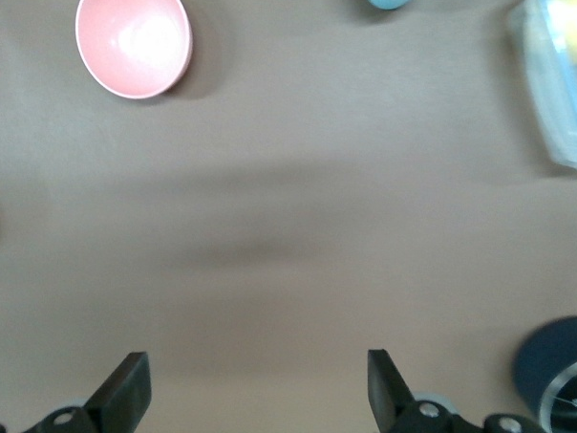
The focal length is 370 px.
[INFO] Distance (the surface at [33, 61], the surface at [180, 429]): 595 millimeters
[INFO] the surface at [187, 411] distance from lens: 596 millimeters
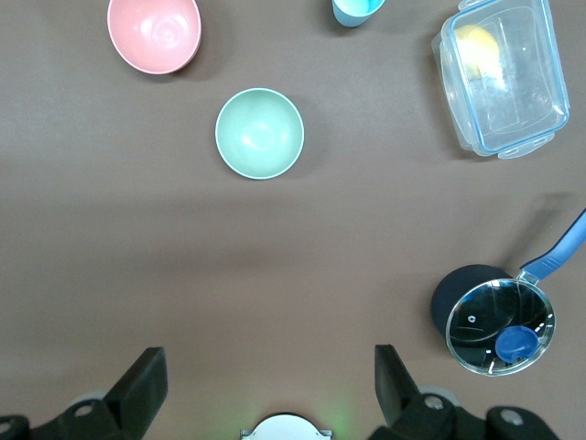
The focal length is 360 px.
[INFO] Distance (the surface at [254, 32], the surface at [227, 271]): 404 millimeters
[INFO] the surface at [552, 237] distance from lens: 618 millimeters
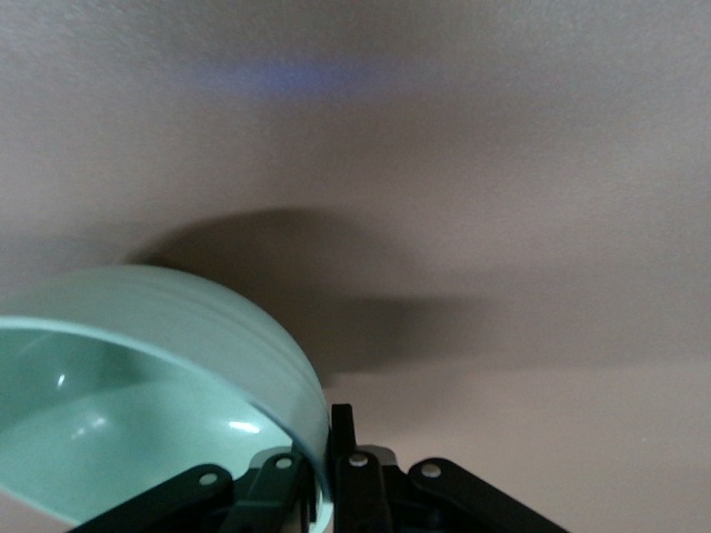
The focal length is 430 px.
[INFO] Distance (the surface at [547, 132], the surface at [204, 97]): 99 millimeters
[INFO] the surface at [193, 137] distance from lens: 132 millimeters
